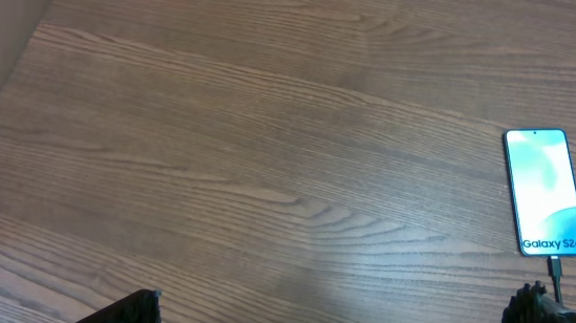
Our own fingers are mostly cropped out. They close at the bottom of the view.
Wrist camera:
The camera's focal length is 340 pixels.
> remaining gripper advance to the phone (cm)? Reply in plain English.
Close to 27.9 centimeters.
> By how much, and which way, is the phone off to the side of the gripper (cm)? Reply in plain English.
Estimate: 26.7 centimeters to the right.
